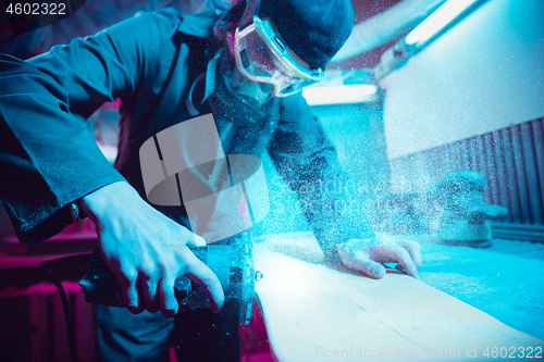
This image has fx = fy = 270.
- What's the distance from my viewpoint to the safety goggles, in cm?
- 42.7 cm
